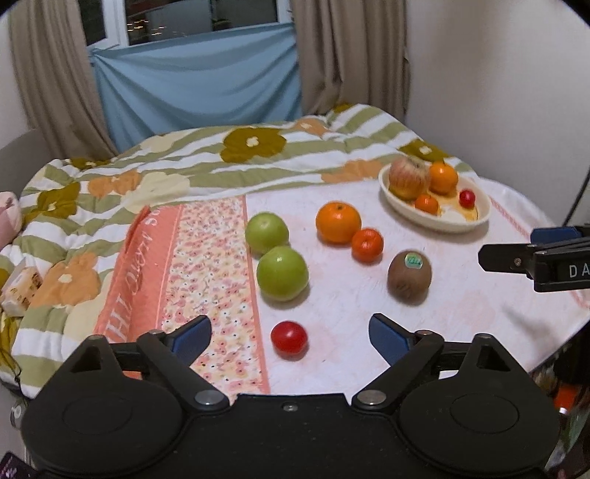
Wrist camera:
Width across the red cherry tomato at 287,336, please. Measure in inches.
1.3
Which has more distance from the camera: the red cherry tomato at 287,336 or the small red tomato at 465,196?
small red tomato
